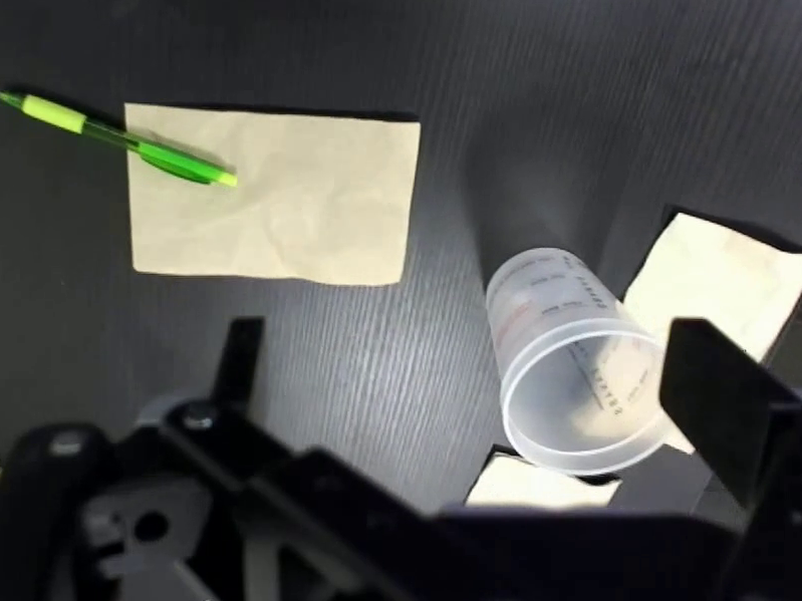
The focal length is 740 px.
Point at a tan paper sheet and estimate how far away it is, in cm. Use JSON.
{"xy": [306, 222], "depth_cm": 44.0}
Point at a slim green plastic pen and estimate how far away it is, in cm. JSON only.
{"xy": [178, 162], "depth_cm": 41.6}
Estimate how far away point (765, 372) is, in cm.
12.9
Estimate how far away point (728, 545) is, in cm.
8.5
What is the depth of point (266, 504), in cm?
9.0
